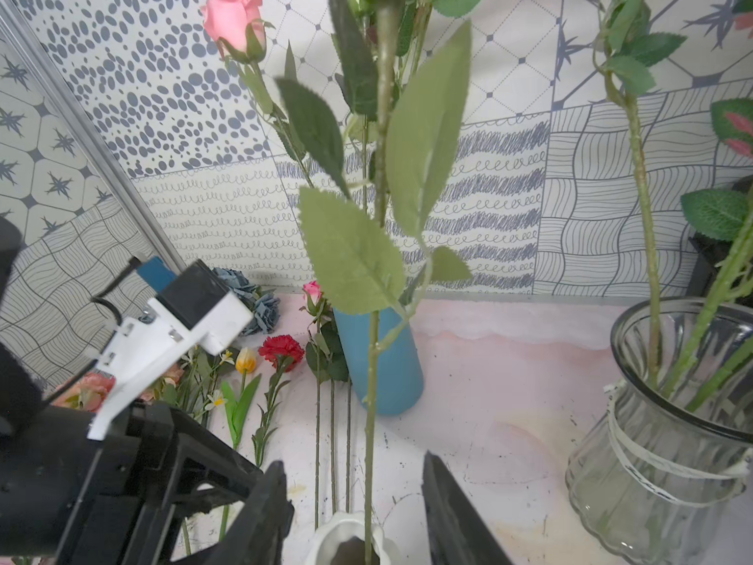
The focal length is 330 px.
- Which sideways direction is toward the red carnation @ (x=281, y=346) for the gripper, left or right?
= left
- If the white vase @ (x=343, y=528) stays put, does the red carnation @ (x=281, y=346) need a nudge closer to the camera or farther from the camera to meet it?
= closer
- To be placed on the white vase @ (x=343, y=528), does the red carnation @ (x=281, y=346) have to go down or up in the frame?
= down
